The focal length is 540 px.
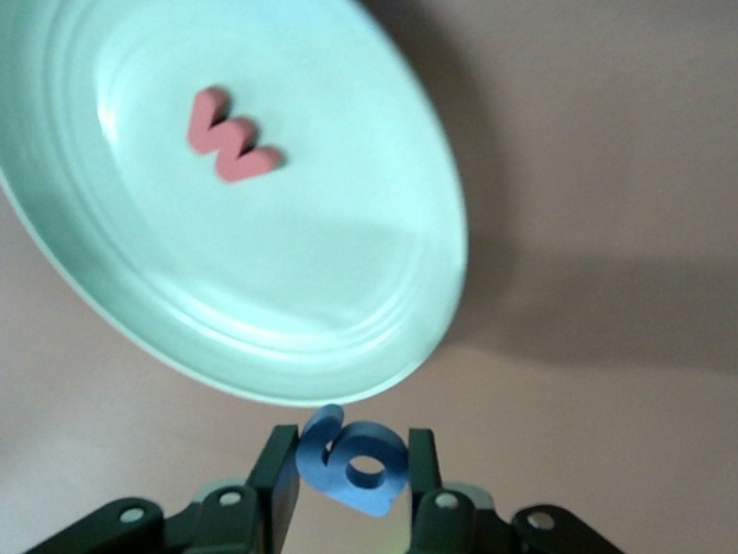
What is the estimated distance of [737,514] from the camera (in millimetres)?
229

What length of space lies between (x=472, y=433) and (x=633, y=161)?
0.500 feet

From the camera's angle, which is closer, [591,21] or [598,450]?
[591,21]

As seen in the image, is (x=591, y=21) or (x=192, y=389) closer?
(x=591, y=21)

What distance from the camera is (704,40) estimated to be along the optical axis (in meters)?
0.135

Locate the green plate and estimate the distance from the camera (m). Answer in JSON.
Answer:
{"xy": [340, 292], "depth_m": 0.228}

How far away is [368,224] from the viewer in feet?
0.662

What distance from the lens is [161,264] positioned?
0.259m

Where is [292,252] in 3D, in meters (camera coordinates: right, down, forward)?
(-0.032, -0.011, 0.226)

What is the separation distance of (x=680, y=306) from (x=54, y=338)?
1.161ft

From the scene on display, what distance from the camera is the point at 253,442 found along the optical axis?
340 mm

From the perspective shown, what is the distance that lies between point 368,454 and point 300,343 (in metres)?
0.111

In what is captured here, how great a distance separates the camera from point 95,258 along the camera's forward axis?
0.842 ft

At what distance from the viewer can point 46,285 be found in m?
0.318

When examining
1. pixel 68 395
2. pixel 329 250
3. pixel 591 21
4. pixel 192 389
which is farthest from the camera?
pixel 68 395

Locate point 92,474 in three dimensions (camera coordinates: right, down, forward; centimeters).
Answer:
(-23.7, 16.9, 46.7)

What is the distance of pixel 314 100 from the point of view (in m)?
0.180

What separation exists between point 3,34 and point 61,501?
0.498 m
